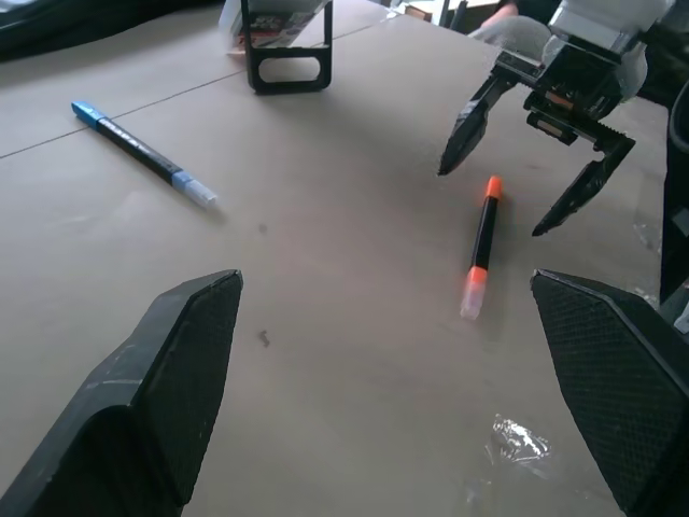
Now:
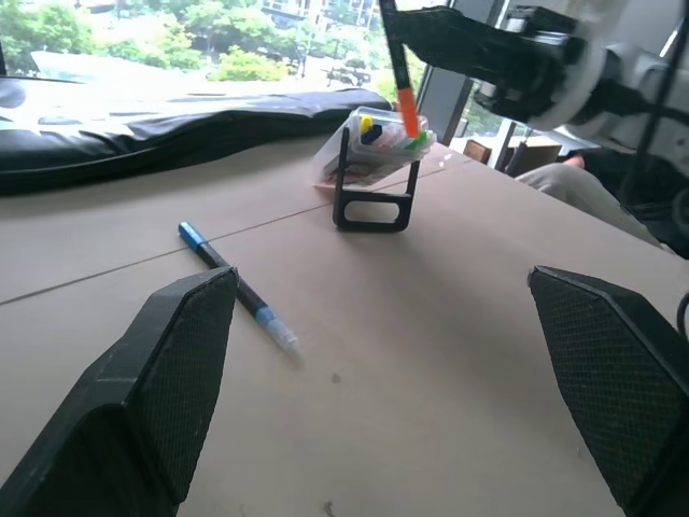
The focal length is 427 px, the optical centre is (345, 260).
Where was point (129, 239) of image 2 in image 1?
[17, 125]
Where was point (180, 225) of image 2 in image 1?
[73, 104]
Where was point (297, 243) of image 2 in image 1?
[212, 112]
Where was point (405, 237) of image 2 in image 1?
[329, 94]
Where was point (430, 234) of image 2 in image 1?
[356, 89]
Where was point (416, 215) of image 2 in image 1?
[338, 71]
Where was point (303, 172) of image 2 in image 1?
[213, 42]
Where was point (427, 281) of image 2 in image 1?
[355, 134]
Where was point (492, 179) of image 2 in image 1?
[424, 32]
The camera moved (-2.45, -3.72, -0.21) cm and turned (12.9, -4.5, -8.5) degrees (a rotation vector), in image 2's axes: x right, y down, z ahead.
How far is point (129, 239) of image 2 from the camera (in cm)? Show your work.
In image 1: (17, 125)
Lens distortion: too large to triangulate
Estimated depth ~ 30.8 cm
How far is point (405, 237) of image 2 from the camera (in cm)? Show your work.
In image 1: (329, 94)
Lens distortion: small
Without the rotation = (329, 94) rotated by (-12.9, 4.5, 8.5) degrees = (379, 199)
Parallax in y = 199 - 237 = -38 px
Pixels from centre = 199 - 260 = -61 px
Depth = (focal length * move down - pixels from centre * move ahead) / parallax = (427 * (-3.72) - (-61) * (-0.21)) / (-38) = (-1588.44 - 12.81) / (-38) = -1601.25 / (-38) = 42.1 cm
